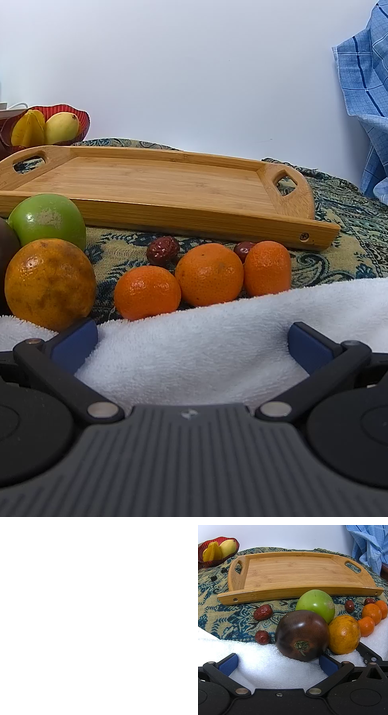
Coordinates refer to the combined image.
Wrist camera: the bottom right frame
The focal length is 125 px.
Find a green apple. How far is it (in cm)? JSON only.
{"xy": [316, 605], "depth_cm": 15.3}
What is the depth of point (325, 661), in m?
0.12
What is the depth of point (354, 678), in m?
0.08
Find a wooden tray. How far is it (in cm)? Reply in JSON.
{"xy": [296, 569], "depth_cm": 30.3}
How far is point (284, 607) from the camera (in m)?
0.21
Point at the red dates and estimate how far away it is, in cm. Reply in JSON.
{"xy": [263, 612], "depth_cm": 18.3}
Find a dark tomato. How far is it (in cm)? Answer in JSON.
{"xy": [301, 634], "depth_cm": 12.6}
